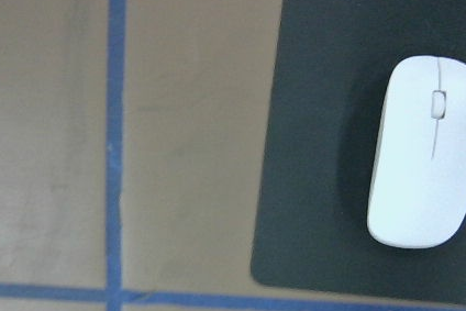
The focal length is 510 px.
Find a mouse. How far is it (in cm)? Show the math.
Position in the image: (432, 118)
Endpoints: (412, 247), (443, 57)
Size in pixels = sqrt((443 - 412)^2 + (247 - 57)^2) = 193 px
Physical size: about 11.1 cm
Distance from the camera = focal length * physical size / size in pixels = 510 * 11.1 / 193 = 29.3 cm
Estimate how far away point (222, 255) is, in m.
0.32
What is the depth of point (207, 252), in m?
0.32
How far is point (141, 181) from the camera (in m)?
0.31
